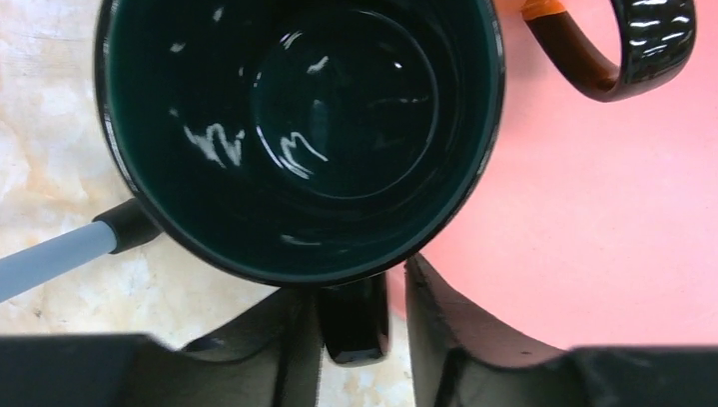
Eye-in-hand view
Q1. Give me the range from the camera to point [69, 40]. Answer in inches. Tell me briefly.
A1. The depth of point [69, 40] is 7.4 in.

Q2. Determine the distance from point [539, 59] to point [69, 40]. Answer in inches. Tell me briefly.
A2. Measured point to point, point [539, 59] and point [69, 40] are 7.7 in apart.

Q3. Report the depth value at point [615, 265]. Answer in inches. Tell me briefly.
A3. In camera coordinates, point [615, 265] has a depth of 6.8 in.

Q4. camera distance: point [418, 237] less than point [539, 59]? True or false?
A4. true

Q5. Tell me the distance between point [693, 278] and point [418, 237]. Answer in inches. Tell me briefly.
A5. The distance from point [693, 278] to point [418, 237] is 5.7 in.

Q6. Need the farther of point [384, 56] and point [422, 277] from the camera. Tell me briefly.
A6. Of point [384, 56] and point [422, 277], the one farther from the camera is point [384, 56].

Q7. what depth is point [693, 278] at
Answer in inches. Tell me briefly.
A7. From the viewpoint of this photo, point [693, 278] is 6.7 in away.

